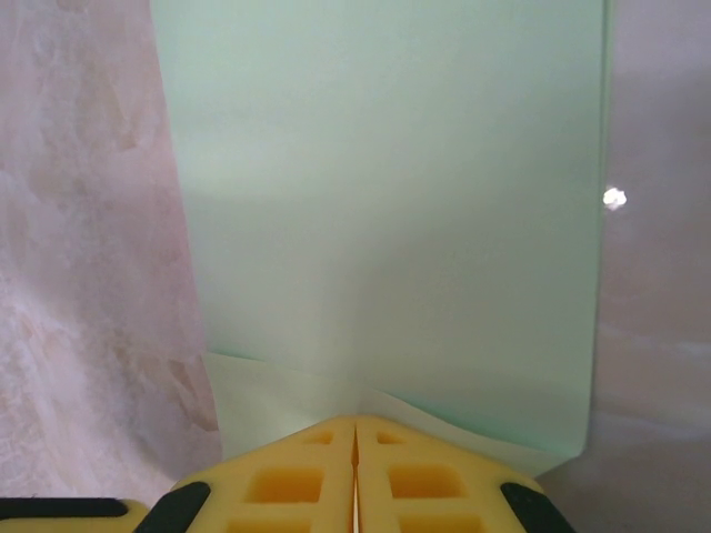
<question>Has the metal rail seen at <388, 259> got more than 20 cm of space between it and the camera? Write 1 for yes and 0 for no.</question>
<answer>No metal rail visible.</answer>
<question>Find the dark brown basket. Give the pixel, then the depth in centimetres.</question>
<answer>Not found.</answer>
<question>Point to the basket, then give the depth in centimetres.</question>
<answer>Can't see any basket.</answer>
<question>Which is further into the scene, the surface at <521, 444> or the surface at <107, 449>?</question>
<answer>surface at <107, 449></answer>
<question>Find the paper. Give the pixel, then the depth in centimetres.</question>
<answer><388, 222>, 7.9 cm</answer>
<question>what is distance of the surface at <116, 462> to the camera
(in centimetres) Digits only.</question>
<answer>17.5</answer>
